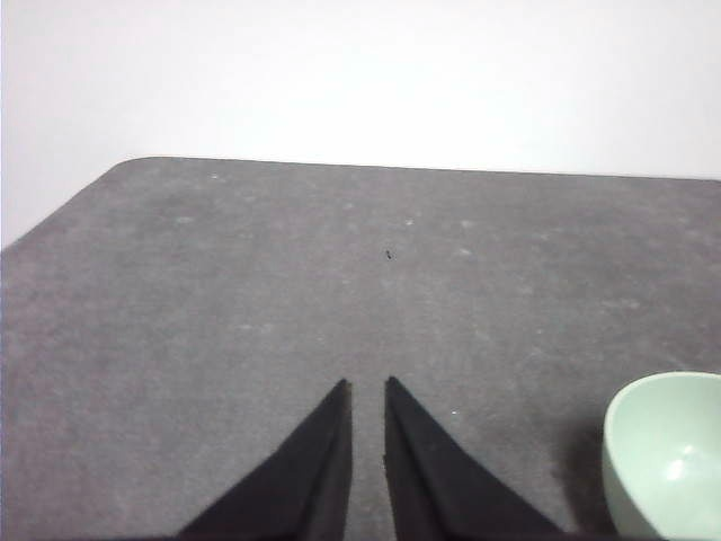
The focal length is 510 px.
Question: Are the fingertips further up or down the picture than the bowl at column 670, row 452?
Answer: up

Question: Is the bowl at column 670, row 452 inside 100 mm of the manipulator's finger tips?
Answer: no

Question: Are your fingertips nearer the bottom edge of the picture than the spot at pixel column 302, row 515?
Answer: no

